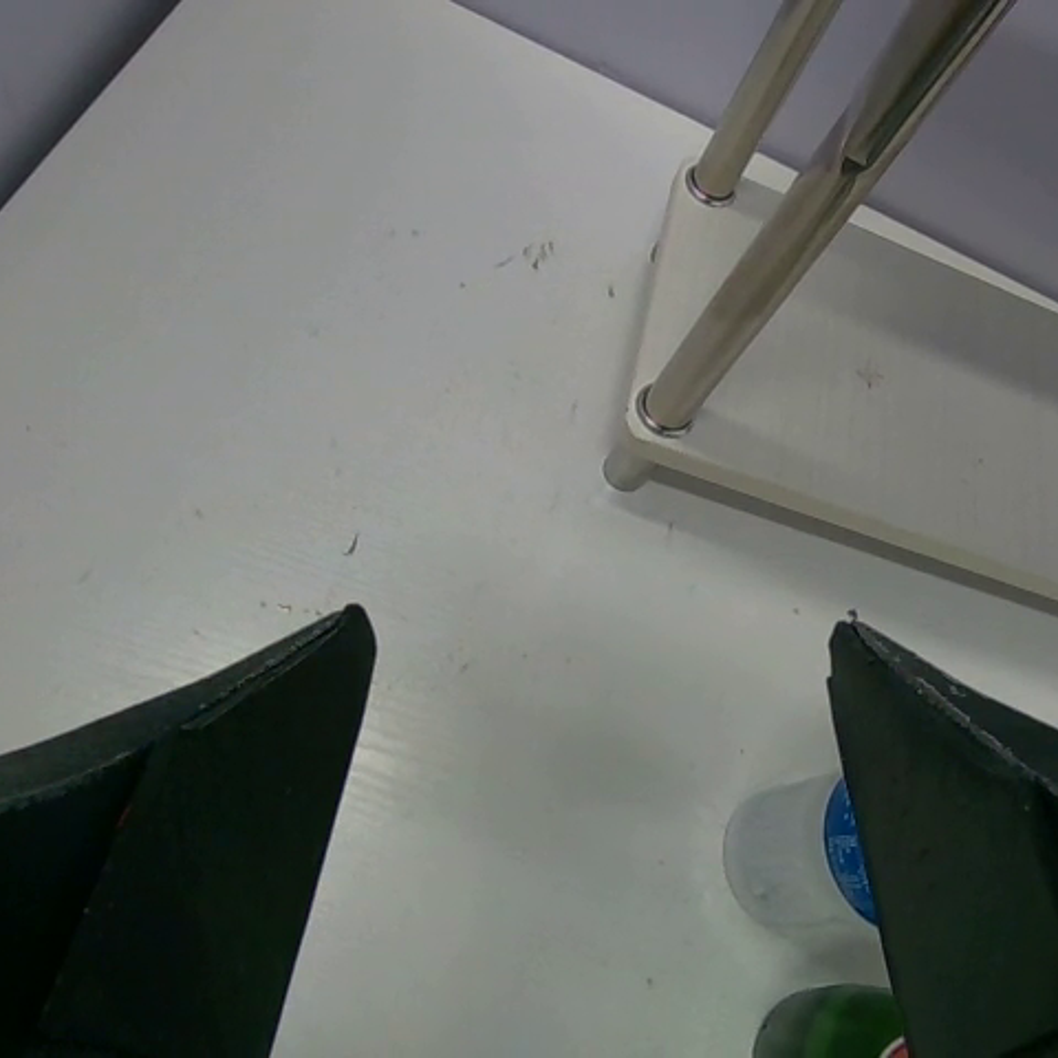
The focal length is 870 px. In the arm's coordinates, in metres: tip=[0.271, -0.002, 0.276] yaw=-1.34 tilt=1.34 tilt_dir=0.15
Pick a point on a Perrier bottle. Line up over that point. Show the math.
Perrier bottle: at (843, 1019)
Spot straight below the gripper: (413, 822)
Error right in the image ≈ 0.170 m
Error up in the image ≈ -0.074 m
Image right, in the arm's axes = (cos(yaw), sin(yaw)) = (cos(-1.34), sin(-1.34)) = (0.229, -0.973)
Image up, in the arm's axes = (-sin(yaw), cos(yaw)) = (0.973, 0.229)
Move = error right · image right + error up · image up = 0.170 · (0.229, -0.973) + (-0.074) · (0.973, 0.229) = (-0.033, -0.182) m
Goal = tip + move = (0.271, -0.002) + (-0.033, -0.182) = (0.238, -0.184) m
Distance to move = √((-0.033)² + (-0.182)²) = 0.185 m
Lined up to begin with (within 0.02 m)? 0.185 ≥ 0.02, so no
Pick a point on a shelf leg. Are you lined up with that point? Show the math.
Shelf leg: at (935, 38)
Spot straight below the gripper: (413, 822)
Error right in the image ≈ 0.083 m
Error up in the image ≈ 0.176 m
Image right, in the arm's axes = (cos(yaw), sin(yaw)) = (cos(-1.34), sin(-1.34)) = (0.229, -0.973)
Image up, in the arm's axes = (-sin(yaw), cos(yaw)) = (0.973, 0.229)
Move = error right · image right + error up · image up = 0.083 · (0.229, -0.973) + 0.176 · (0.973, 0.229) = (0.190, -0.040) m
Goal = tip + move = (0.271, -0.002) + (0.190, -0.040) = (0.461, -0.042) m
Distance to move = √(0.190² + (-0.040)²) = 0.194 m
Lined up (within 0.02 m)? 0.194 ≥ 0.02, so no
